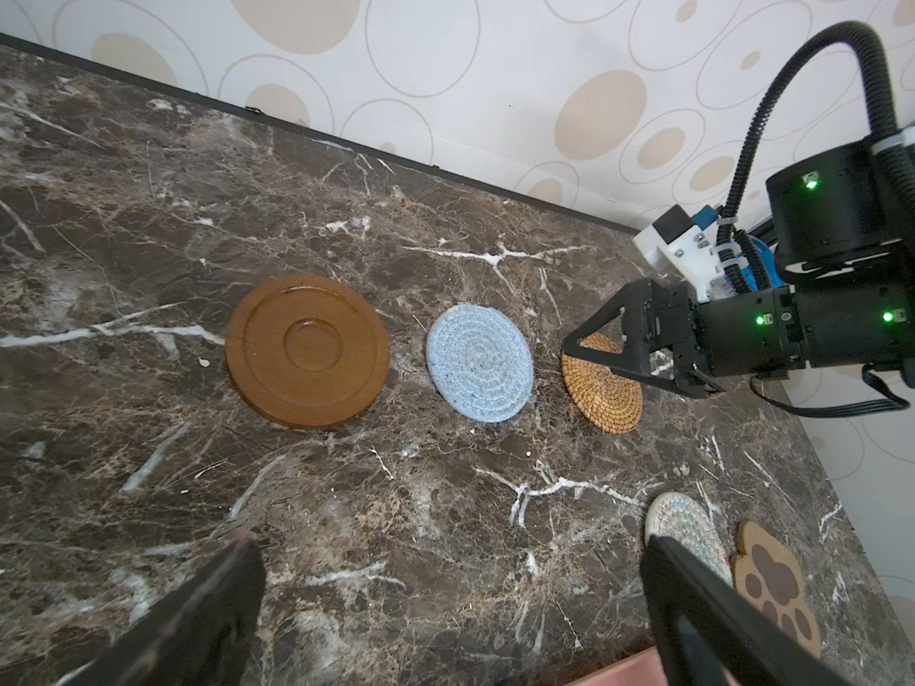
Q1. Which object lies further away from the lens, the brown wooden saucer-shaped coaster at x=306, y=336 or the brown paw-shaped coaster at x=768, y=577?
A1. brown paw-shaped coaster

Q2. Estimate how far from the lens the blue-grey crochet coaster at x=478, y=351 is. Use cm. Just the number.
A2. 33.9

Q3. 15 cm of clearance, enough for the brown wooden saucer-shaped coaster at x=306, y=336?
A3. yes

